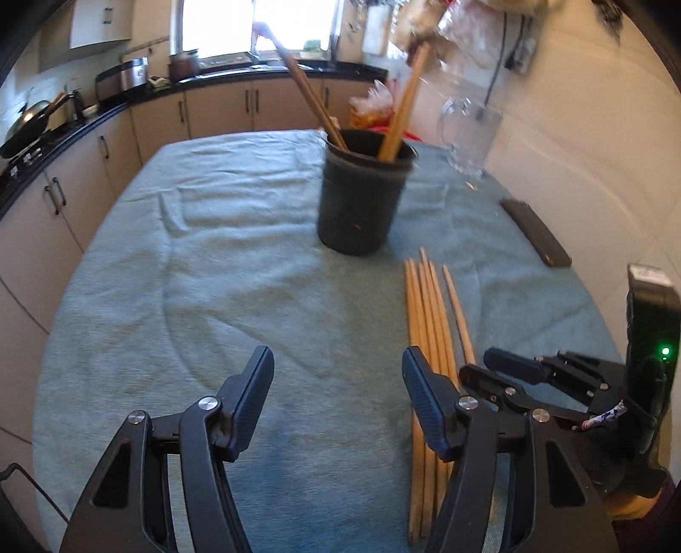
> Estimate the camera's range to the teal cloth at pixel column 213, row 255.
22.7 centimetres
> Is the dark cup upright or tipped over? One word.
Upright
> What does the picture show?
Black grippers over a table with a blue cloth, where wooden sticks lie near a dark cup holding more sticks, with a kitchen behind.
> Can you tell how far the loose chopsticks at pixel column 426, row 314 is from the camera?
21.1 centimetres
